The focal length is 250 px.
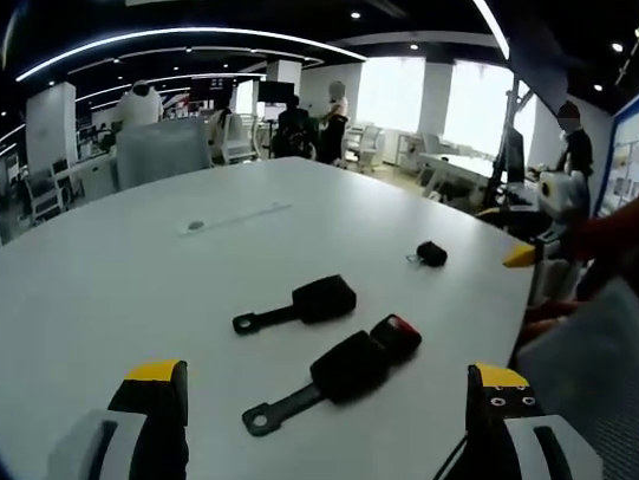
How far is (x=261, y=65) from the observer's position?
5.253m

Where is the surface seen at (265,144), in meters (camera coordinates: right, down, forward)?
(-0.864, -1.509, 3.694)

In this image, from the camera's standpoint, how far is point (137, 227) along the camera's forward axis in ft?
1.628

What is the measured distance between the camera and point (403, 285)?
1.210 feet

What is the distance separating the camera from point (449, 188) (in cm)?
221.5

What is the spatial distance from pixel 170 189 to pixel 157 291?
0.563 m

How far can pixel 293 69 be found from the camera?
16.421ft

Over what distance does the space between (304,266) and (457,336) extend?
0.257 m

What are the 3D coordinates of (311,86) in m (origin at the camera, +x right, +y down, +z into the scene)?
(-0.220, -3.795, 5.356)

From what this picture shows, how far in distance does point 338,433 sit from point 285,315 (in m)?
0.160

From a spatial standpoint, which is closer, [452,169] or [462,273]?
[462,273]

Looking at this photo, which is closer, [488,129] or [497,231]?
[497,231]

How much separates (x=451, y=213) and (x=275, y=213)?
0.506 metres

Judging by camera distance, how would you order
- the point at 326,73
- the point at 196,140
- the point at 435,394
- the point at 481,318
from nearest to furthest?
the point at 435,394, the point at 481,318, the point at 196,140, the point at 326,73

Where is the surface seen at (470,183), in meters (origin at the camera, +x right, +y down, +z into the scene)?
(1.620, -0.612, 2.283)

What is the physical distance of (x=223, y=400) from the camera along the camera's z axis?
7.64 inches

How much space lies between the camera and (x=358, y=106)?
456.6 centimetres

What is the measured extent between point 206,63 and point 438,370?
7239 millimetres

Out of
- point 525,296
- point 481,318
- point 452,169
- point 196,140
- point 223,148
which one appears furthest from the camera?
point 223,148

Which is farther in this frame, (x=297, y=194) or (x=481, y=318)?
(x=297, y=194)

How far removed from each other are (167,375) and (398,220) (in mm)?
583

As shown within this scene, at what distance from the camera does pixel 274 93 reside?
3.224 metres

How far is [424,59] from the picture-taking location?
10.668 feet
